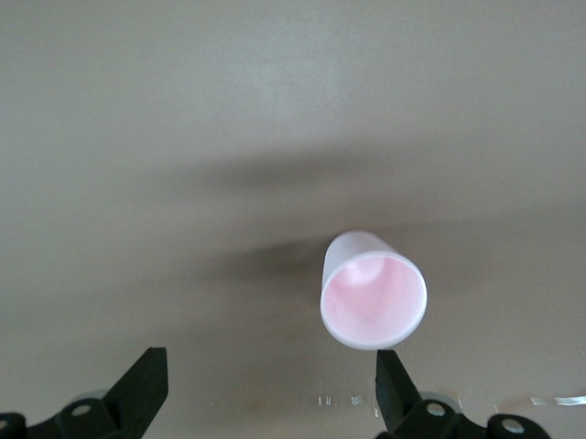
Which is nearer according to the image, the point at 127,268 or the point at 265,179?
the point at 265,179

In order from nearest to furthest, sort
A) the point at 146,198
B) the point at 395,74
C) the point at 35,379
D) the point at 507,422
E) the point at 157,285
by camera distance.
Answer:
the point at 507,422 → the point at 395,74 → the point at 146,198 → the point at 157,285 → the point at 35,379

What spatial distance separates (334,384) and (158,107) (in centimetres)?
31.8

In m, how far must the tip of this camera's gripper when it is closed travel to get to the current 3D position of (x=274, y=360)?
0.214

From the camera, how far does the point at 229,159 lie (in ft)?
1.000

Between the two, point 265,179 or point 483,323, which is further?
point 483,323

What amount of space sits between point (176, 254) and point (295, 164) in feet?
0.453

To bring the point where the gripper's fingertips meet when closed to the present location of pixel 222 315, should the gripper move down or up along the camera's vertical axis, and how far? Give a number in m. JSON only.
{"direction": "down", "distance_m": 0.028}

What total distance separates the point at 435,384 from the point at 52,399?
1.329ft

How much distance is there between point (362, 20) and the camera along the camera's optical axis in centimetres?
27.7

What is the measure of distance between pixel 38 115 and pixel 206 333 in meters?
0.242

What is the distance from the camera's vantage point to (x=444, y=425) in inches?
3.81

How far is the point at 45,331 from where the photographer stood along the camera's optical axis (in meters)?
0.348

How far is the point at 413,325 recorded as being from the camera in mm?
259

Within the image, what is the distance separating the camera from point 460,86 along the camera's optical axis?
292mm

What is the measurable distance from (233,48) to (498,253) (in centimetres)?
30.1

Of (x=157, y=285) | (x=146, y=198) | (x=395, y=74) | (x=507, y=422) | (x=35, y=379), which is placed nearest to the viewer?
(x=507, y=422)

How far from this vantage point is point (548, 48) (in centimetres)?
28.6

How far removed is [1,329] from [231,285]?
0.232 m

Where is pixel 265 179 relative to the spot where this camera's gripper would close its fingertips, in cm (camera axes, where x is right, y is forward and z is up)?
(-1.6, 14.6, 10.0)

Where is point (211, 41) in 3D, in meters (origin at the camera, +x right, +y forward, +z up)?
(-0.067, 0.278, 0.144)

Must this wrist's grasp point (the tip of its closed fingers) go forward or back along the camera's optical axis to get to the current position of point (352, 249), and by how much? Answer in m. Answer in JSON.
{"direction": "forward", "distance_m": 0.106}

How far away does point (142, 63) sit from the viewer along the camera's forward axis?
0.282m

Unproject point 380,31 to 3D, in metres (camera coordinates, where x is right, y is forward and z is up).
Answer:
(0.067, 0.279, 0.152)

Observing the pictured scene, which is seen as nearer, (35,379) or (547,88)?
(547,88)

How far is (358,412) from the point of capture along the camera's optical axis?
1.260ft

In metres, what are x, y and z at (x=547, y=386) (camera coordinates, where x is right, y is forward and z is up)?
(0.271, 0.380, -0.176)
